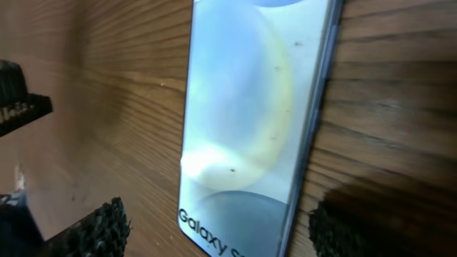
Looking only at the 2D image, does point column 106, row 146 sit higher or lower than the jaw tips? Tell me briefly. In the 2D image, point column 106, row 146 appears higher than the jaw tips.
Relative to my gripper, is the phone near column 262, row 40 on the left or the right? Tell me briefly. Right.
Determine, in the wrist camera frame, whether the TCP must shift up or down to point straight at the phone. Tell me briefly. Up from the camera's view.
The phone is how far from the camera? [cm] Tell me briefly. 9.7 centimeters or so.
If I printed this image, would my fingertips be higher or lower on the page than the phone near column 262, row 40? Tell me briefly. In the image, the fingertips appear lower than the phone near column 262, row 40.
